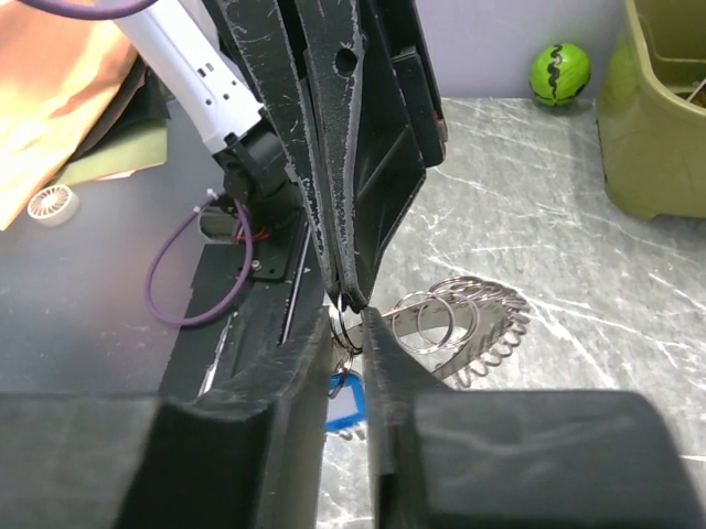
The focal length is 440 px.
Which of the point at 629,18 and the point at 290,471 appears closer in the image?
the point at 290,471

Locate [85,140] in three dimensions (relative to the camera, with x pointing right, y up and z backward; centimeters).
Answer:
(-44.3, 19.6, -68.9)

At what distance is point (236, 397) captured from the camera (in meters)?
0.074

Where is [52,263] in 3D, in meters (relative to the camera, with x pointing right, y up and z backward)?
(-0.408, -0.002, -0.567)

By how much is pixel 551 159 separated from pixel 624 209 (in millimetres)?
119

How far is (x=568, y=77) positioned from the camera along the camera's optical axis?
0.594 meters

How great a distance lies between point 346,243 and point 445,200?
0.449 metres

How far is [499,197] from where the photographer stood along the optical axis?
1.852 ft

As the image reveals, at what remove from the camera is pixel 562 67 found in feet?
1.941

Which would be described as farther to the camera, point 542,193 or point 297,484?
point 542,193

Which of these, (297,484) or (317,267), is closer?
(297,484)

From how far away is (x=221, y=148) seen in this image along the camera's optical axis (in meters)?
0.445

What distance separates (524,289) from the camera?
0.489 meters

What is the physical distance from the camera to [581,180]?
568mm

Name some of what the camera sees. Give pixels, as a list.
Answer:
- keys [343, 399]

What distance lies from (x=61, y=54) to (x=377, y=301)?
0.689 meters

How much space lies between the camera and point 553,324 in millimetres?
463

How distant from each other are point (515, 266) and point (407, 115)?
0.373m
